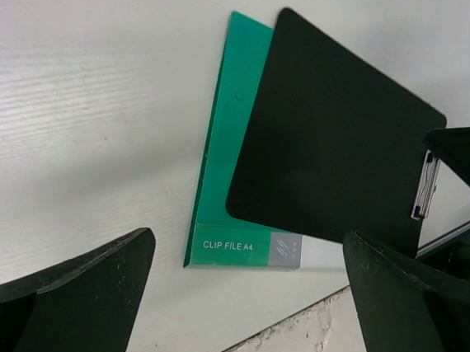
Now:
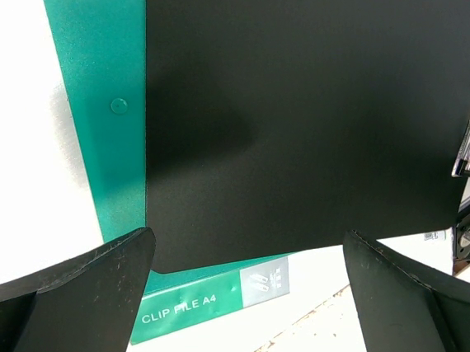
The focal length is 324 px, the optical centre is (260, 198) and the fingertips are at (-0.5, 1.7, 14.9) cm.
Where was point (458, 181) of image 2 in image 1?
[415, 223]
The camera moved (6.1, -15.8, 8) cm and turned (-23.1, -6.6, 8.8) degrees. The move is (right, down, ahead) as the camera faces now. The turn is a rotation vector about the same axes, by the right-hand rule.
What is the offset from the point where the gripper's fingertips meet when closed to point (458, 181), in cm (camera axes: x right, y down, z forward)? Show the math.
Same point in image 1: (415, 223)
Lens distortion: small
With the camera's turn undone = (415, 223) rotated by (23.1, 6.6, -8.8) degrees = (469, 54)
Disparity in y = 54 - 181 = -127 px
Pixels from centre = 54 - 198 = -144 px
Depth = (focal length * move down - pixels from centre * move ahead) / disparity = (324 * (-15.8) - (-144) * 8) / (-127) = (-5119.2 - (-1152)) / (-127) = -3967.2 / (-127) = 31.2 cm
Right of the camera ≈ 19.2 cm
Down from the camera ≈ -1.6 cm
From the fingertips = (right, down, depth) - fingertips = (19.2, -1.6, 31.2) - (-0.5, 1.7, 14.9) = (19.7, -3.3, 16.3) cm
Between the fingers? no
